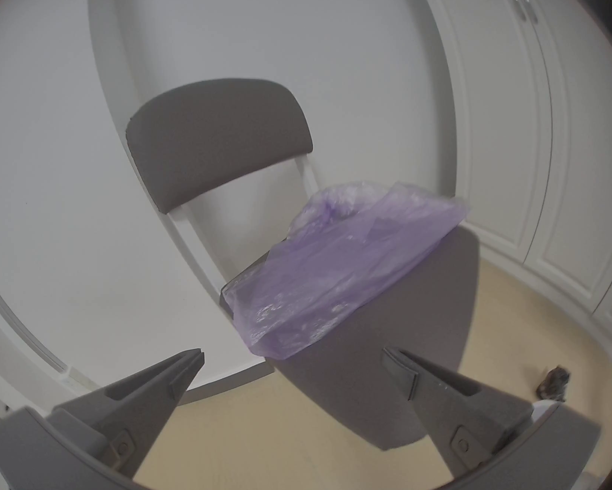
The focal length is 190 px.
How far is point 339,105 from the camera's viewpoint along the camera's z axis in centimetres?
62.4

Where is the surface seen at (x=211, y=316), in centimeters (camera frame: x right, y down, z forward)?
(-22.5, 17.0, 41.0)

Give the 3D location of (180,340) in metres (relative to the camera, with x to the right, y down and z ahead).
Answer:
(-0.320, 0.246, 0.400)

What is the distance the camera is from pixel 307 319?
0.646 feet

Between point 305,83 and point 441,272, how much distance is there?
2.232 ft

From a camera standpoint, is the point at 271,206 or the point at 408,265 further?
the point at 271,206

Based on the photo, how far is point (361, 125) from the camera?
690 millimetres

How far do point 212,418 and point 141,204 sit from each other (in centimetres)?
68.8

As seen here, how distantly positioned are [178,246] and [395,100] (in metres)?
0.98

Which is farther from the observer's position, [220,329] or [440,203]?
[220,329]

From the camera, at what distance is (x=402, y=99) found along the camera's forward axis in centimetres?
71.4

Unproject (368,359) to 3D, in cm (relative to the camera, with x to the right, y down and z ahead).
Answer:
(6.8, 11.8, 17.9)

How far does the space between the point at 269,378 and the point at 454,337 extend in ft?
2.00

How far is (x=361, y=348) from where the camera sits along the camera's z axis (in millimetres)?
192

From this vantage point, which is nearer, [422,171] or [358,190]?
[358,190]

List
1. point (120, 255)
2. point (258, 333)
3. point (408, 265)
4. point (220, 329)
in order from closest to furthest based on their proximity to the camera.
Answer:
point (258, 333) < point (408, 265) < point (120, 255) < point (220, 329)

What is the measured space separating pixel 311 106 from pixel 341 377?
73.7 cm

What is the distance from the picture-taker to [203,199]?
0.56m

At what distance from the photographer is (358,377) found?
16.6 centimetres

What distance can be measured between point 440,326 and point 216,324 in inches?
18.10

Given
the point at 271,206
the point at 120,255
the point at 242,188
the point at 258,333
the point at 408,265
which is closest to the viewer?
the point at 258,333

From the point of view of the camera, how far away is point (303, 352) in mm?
203

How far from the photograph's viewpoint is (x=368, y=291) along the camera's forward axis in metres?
0.23
